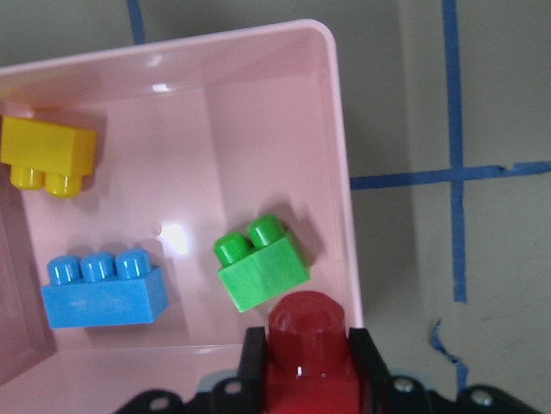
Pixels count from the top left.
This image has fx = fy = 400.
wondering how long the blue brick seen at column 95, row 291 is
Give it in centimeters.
It comes to about 8.7 cm.
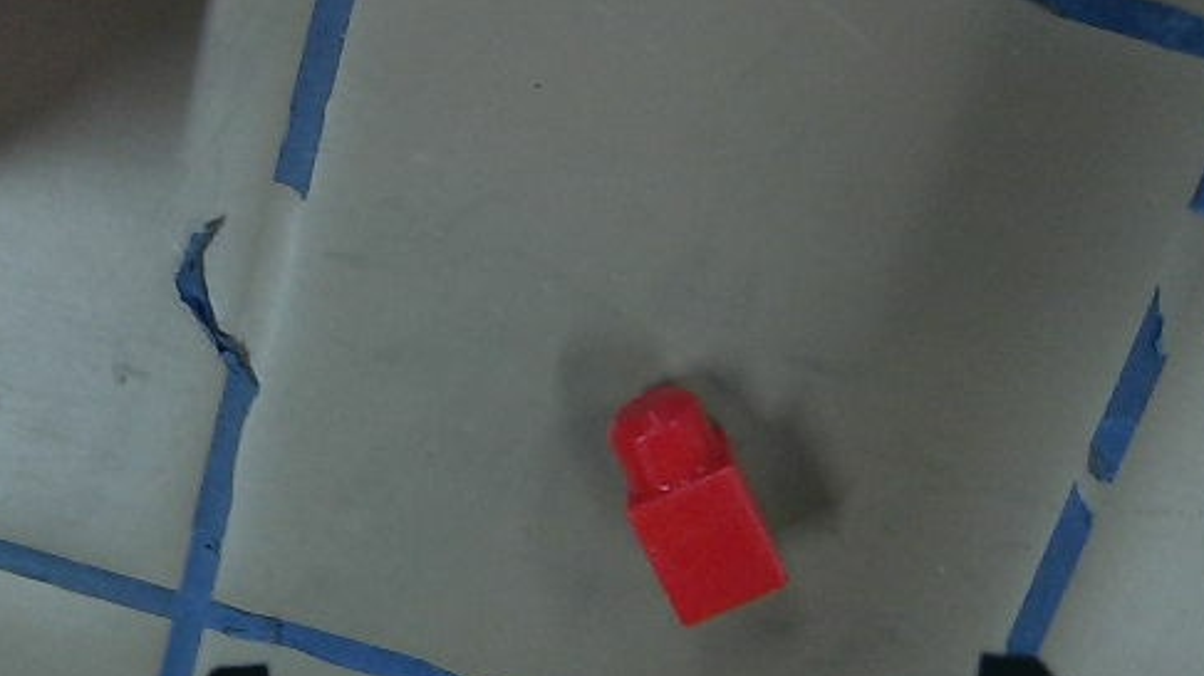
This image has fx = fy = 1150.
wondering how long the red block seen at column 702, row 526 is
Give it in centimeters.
It comes to about 6.0 cm.
